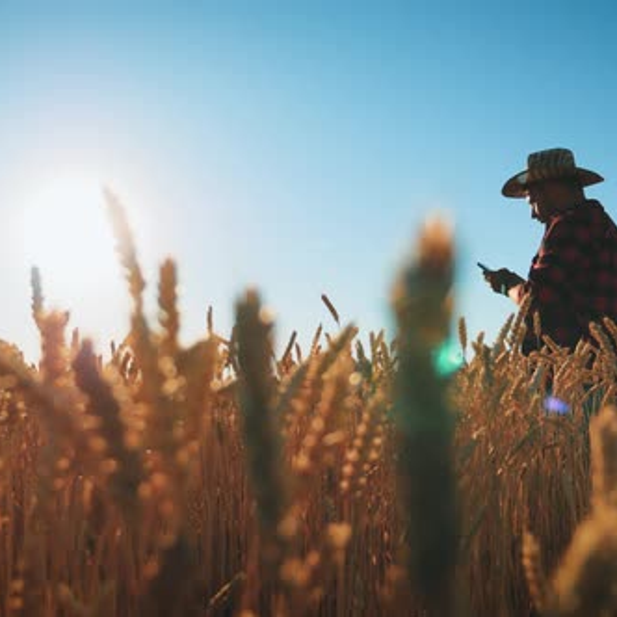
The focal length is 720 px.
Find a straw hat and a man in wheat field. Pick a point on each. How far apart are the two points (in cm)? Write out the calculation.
Straw hat: pixel (549, 171), depth ~ 281.8 cm
Man in wheat field: pixel (567, 253), depth ~ 262.4 cm
Gap in the image plane ~ 33.6 cm
Depth gap = 281.8 - 262.4 = 19.4 cm
Straight-line distance = sqrt(gap in the image plane**2 + depth gap**2) = sqrt(33.6**2 + 19.4**2) = 38.8 cm
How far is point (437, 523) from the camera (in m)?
0.643
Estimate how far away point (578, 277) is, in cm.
261.6
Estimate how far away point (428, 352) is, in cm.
62.4
